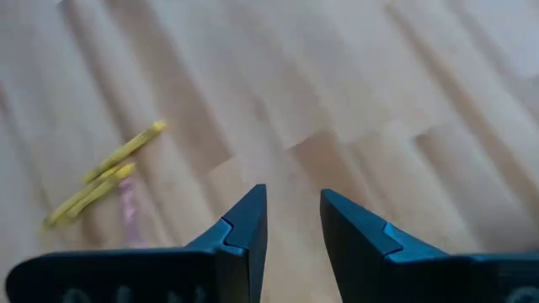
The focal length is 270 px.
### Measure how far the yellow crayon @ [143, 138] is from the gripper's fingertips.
The fingertips are 19.2 centimetres from the yellow crayon @ [143, 138].

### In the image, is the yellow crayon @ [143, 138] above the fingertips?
Yes.

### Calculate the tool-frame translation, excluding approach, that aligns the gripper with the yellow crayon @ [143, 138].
To center the yellow crayon @ [143, 138] on the tool axis, the gripper moves 13.0 centimetres to the left and 2.0 centimetres down.

